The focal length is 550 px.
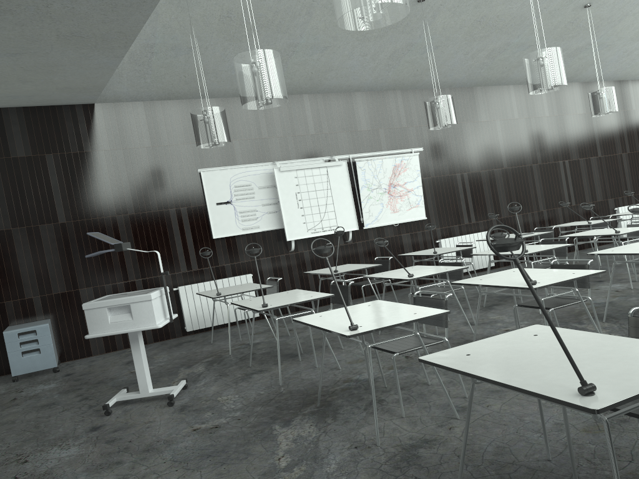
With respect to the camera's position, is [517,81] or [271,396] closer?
[271,396]

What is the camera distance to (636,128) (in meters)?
11.5

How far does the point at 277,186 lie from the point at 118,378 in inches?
137

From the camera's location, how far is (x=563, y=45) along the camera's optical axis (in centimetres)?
924

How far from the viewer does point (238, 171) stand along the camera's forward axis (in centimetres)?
796

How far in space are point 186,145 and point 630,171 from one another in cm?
901

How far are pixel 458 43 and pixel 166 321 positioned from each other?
6.20m

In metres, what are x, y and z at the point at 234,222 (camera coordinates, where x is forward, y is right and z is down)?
(7.90, -1.21, -0.25)

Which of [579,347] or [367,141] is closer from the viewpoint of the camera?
[579,347]

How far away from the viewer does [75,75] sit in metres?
4.86

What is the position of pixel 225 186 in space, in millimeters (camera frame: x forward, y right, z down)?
(7874, -1336, -759)

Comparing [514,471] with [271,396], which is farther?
[271,396]

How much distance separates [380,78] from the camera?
28.5 ft

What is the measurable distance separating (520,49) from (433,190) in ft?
8.71

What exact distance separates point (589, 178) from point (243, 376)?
8.72 meters

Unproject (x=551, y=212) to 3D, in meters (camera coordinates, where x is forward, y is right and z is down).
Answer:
(10.43, 4.37, -0.50)

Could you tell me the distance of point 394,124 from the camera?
9.14 metres

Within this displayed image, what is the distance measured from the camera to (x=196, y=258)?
25.3ft

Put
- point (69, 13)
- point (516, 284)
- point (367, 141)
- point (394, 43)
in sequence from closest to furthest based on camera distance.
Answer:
point (69, 13)
point (516, 284)
point (394, 43)
point (367, 141)

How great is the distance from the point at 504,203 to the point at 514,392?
6860mm

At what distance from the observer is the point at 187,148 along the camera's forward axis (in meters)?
7.73

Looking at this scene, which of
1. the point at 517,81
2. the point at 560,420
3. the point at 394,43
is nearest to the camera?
the point at 560,420

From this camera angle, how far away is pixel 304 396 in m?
4.23
